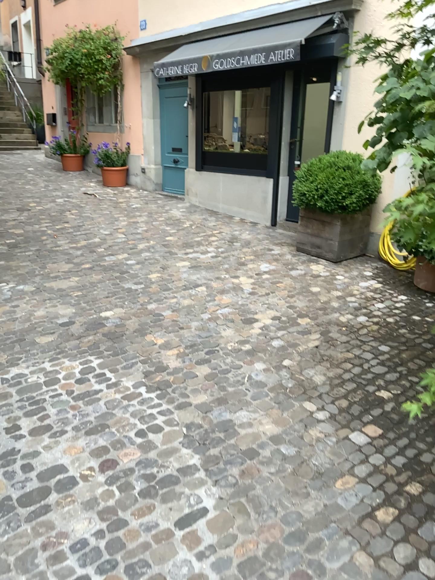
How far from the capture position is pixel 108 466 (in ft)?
7.31

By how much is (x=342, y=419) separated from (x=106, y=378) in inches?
55.0

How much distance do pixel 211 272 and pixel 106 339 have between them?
5.55 feet

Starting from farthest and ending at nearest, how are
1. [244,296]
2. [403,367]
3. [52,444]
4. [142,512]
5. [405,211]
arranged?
[244,296], [403,367], [52,444], [142,512], [405,211]

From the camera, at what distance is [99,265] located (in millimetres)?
4918

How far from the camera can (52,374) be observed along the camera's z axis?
297 cm

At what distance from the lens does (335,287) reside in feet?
15.1

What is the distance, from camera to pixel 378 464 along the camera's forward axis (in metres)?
2.31

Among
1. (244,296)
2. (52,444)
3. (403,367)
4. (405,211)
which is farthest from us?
(244,296)

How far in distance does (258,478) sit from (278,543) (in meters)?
0.35

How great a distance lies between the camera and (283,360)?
3256mm

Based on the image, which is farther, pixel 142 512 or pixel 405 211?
pixel 142 512

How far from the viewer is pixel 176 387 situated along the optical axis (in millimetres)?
2893

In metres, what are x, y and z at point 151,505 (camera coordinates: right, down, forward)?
(-0.27, 0.93, 2.02)

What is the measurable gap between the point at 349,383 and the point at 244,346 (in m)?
0.77

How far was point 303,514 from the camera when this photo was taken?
6.63 feet

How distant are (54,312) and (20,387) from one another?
108cm

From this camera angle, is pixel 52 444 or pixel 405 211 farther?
pixel 52 444

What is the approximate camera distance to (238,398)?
281cm

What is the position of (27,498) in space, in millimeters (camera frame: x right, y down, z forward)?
(-794, 900, 2027)

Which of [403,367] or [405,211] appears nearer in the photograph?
[405,211]

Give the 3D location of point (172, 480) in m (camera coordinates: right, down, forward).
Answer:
(-0.20, 0.88, 2.16)

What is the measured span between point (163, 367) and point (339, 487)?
135 centimetres
